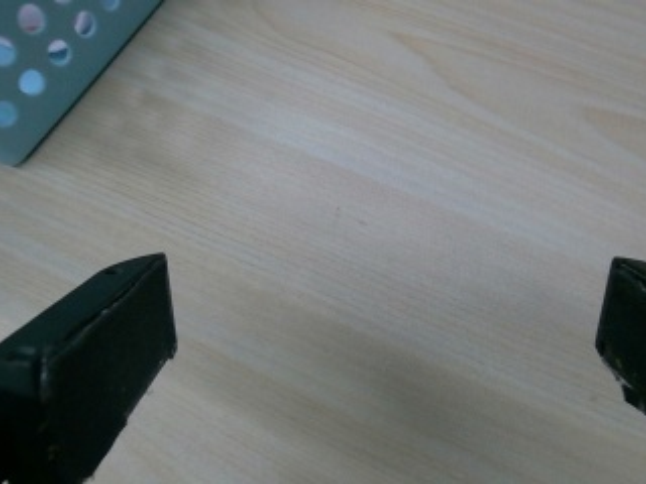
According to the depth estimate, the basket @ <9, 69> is 0.151 m from the camera.
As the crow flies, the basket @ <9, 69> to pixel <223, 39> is 0.080 m.
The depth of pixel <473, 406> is 0.139 m.
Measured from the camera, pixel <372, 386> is 0.143 m away.
